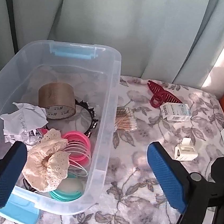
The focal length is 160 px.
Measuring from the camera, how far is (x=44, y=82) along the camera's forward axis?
384 millimetres

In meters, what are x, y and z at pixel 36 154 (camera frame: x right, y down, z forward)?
(-0.125, 0.075, 0.248)

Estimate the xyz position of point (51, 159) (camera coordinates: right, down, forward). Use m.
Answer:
(-0.097, 0.080, 0.247)

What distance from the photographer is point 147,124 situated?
459mm

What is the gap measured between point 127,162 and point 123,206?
11.0 cm

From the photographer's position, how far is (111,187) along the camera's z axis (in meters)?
0.343

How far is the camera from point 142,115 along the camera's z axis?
0.472 m

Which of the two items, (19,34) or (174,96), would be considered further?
(174,96)

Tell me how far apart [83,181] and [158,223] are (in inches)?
7.98

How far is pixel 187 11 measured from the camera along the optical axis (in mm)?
299

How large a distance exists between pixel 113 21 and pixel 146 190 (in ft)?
1.341

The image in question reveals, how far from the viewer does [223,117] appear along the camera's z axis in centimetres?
48.7

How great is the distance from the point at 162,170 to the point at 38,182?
0.769 ft

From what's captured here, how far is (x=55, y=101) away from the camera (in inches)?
12.85

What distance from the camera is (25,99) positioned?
1.147 feet

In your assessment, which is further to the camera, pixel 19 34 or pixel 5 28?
pixel 19 34

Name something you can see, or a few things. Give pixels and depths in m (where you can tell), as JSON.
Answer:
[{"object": "clear container", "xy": [108, 102]}, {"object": "tape roll", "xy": [56, 100], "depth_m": 0.328}, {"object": "lace scrunchie", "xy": [47, 160]}]

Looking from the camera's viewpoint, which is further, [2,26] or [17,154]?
[2,26]
